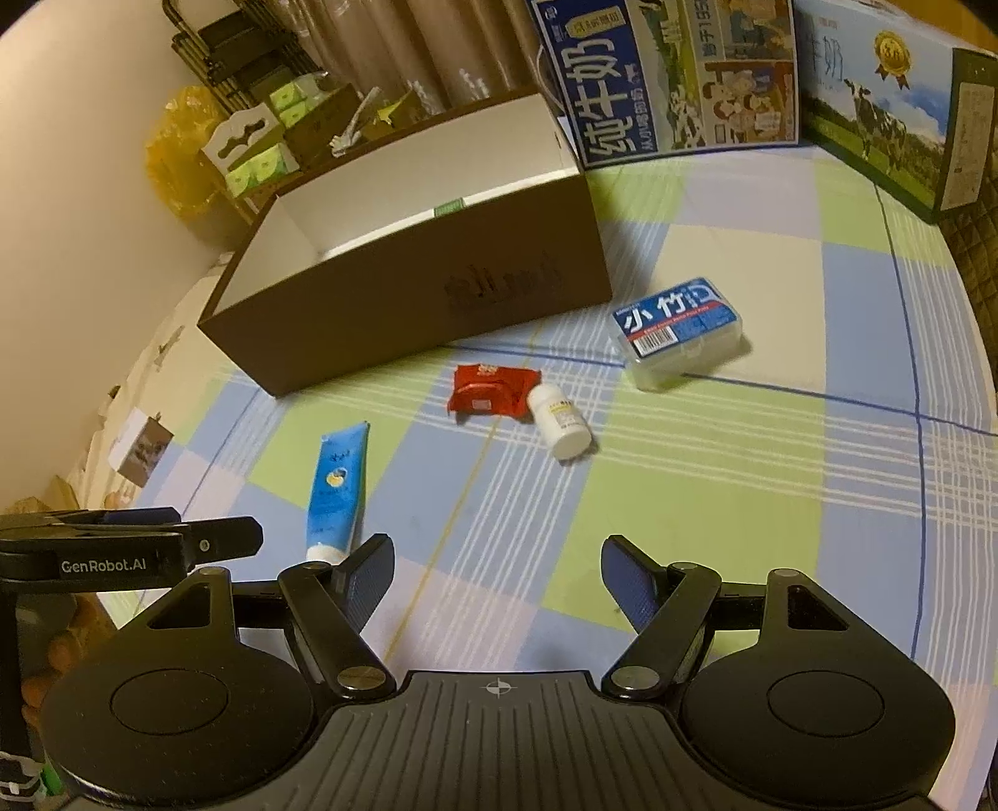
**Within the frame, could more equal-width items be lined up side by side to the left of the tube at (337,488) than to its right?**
no

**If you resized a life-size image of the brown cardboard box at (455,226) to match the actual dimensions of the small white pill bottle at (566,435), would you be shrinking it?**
yes

